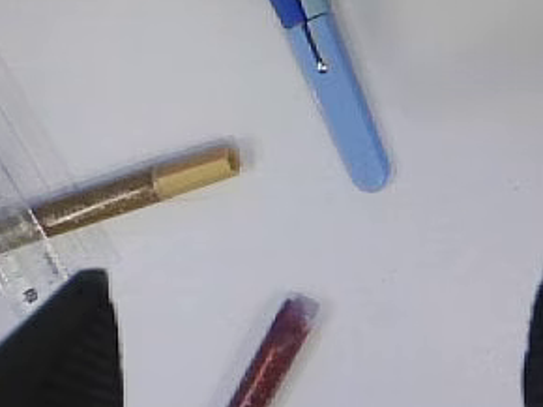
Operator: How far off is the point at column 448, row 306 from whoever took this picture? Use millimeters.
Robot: 350
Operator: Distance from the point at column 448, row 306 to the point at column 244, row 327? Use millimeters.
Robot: 83
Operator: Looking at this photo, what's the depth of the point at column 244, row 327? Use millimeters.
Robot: 378
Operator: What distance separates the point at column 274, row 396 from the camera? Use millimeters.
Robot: 375
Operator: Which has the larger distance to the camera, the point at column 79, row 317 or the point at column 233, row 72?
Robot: point at column 233, row 72
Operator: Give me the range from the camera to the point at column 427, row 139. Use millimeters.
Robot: 340
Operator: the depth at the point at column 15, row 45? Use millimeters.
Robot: 387
